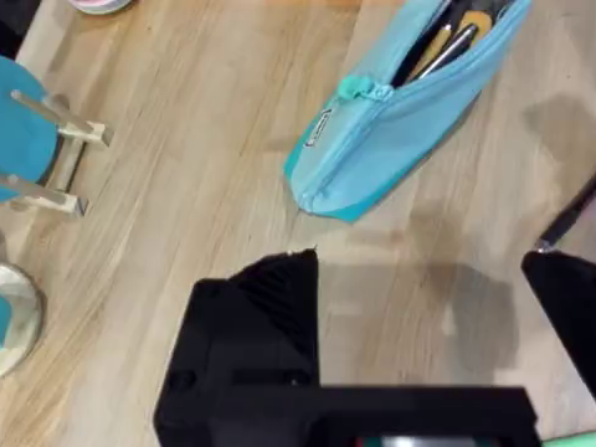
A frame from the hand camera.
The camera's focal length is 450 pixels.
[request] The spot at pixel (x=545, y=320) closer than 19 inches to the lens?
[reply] yes
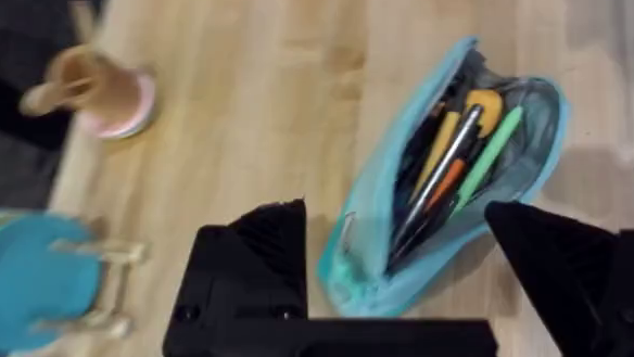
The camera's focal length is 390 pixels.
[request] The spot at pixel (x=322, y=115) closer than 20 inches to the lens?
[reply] yes
